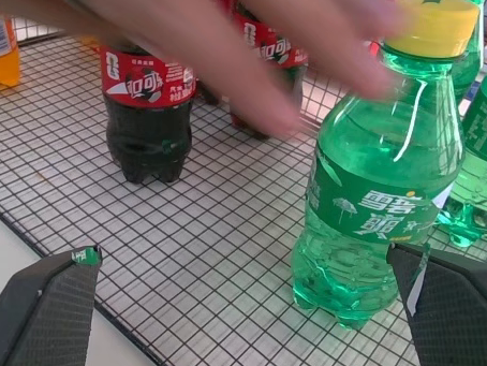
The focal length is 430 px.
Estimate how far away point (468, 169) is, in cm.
26.4
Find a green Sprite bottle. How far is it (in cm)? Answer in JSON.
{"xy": [375, 179], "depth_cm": 16.9}
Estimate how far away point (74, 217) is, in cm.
29.2
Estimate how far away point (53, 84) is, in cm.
42.0
